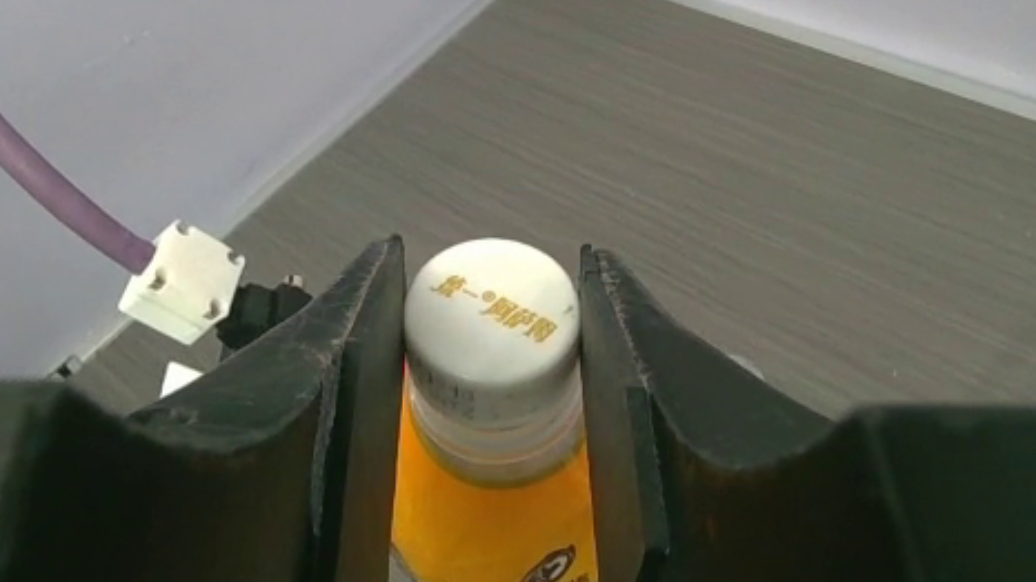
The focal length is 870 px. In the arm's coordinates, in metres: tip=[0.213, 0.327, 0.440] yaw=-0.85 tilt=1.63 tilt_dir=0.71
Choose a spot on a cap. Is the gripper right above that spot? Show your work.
Cap: pixel (492, 303)
Where the gripper would land: (496, 272)
Gap right in the picture ≈ 0.001 m
Gap up in the picture ≈ -0.010 m
Picture right, in the arm's axes = (cos(yaw), sin(yaw)) = (cos(-0.85), sin(-0.85)) = (0.660, -0.751)
Picture up, in the arm's axes = (-sin(yaw), cos(yaw)) = (0.751, 0.660)
Move = gap right × picture right + gap up × picture up = 0.001 × (0.660, -0.751) + (-0.010) × (0.751, 0.660) = (-0.007, -0.007) m
New position = tip + move = (0.213, 0.327) + (-0.007, -0.007) = (0.206, 0.320) m
Distance to move = √((-0.007)² + (-0.007)²) = 0.010 m
Lined up (within 0.02 m)? 0.010 < 0.02, so yes
